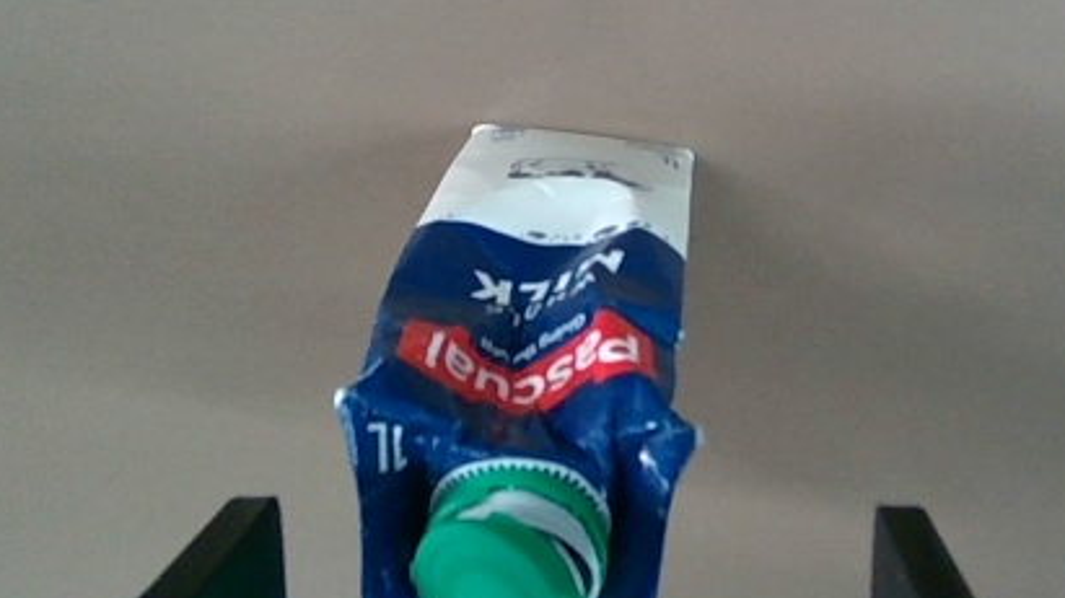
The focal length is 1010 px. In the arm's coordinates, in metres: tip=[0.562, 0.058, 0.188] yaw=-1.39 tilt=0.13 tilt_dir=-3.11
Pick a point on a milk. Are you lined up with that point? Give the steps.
Milk: pixel (514, 420)
Spot straight below the gripper: (588, 529)
Gap right in the picture ≈ -0.013 m
Gap up in the picture ≈ 0.011 m
Picture right, in the arm's axes = (cos(yaw), sin(yaw)) = (cos(-1.39), sin(-1.39)) = (0.180, -0.984)
Picture up, in the arm's axes = (-sin(yaw), cos(yaw)) = (0.984, 0.180)
Move = gap right × picture right + gap up × picture up = -0.013 × (0.180, -0.984) + 0.011 × (0.984, 0.180) = (0.008, 0.015) m
New position = tip + move = (0.562, 0.058) + (0.008, 0.015) = (0.570, 0.073) m
Length of the move = √(0.008² + 0.015²) = 0.017 m
Lined up (within 0.02 m)? 0.017 < 0.02, so yes
